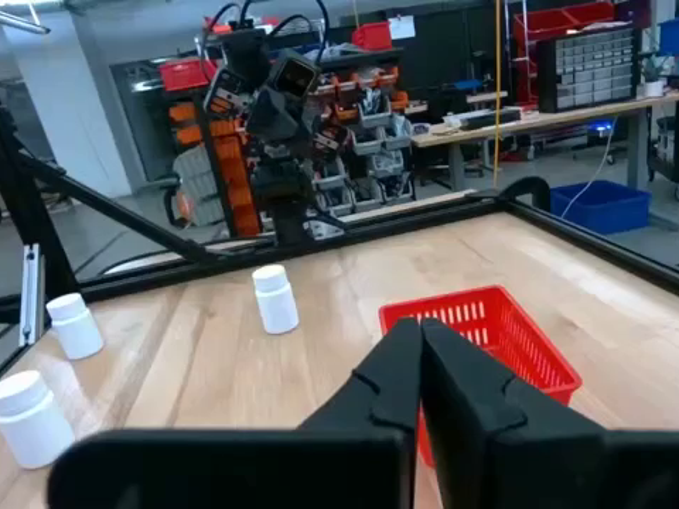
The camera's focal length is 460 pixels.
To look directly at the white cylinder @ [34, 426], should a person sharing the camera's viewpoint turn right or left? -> Left.
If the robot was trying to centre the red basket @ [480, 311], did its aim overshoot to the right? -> No.
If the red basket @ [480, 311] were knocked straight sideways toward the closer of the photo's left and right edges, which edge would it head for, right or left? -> Right.
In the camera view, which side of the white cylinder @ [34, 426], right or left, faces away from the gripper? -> Left.
